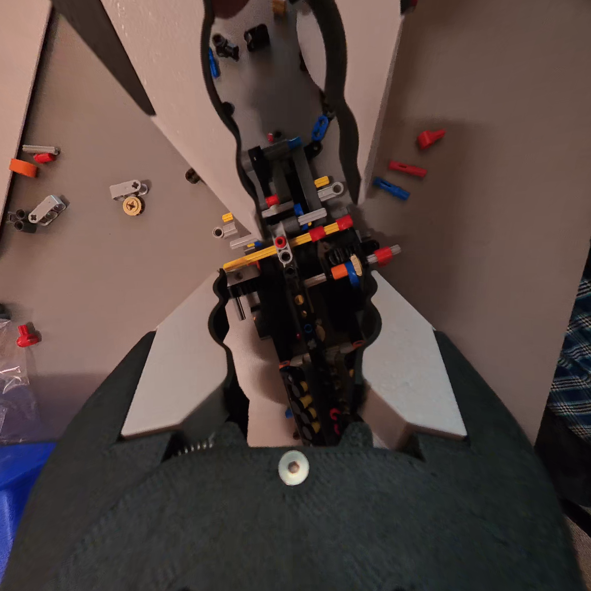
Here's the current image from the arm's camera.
[request] Are the camera and the spot at x=191, y=215 separated by more than 13 centimeters? Yes or no?
[reply] Yes.
[request] Is the spot at x=87, y=158 or is the spot at x=253, y=584 the farther one from the camera?
[reply] spot at x=87, y=158
[request] Tell me how far into the scene the spot at x=457, y=67 sits, measured from the camera. Report lengths in centimeters. No need to be exact.
[reply] 15
[request] Compare the depth of the spot at x=123, y=539 and the spot at x=27, y=203; which is closer to the camera?
[reply] spot at x=123, y=539
[request] Estimate the distance that separates the spot at x=123, y=539 and the spot at x=253, y=584. Report lengths in centimeters. No need to be exact.
[reply] 2
[request] What's the z-distance of the spot at x=38, y=205 from the camera? Report lengths in centimeters. No need to be exact.
[reply] 17
[request] Give me the direct distance from the spot at x=191, y=215 to the spot at x=87, y=158. Report lengths in centimeters. No need to be exact.
[reply] 8
